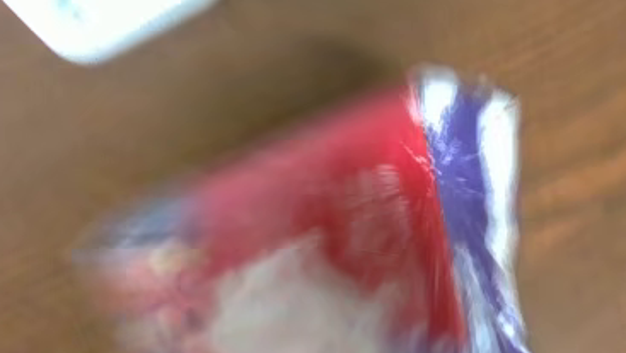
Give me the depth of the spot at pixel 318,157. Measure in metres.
0.26

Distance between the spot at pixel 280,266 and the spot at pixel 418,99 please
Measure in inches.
4

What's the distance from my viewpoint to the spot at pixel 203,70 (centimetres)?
28

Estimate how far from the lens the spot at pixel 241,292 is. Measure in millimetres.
242

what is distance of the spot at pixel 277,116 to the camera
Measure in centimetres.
27

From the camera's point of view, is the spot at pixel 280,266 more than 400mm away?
no

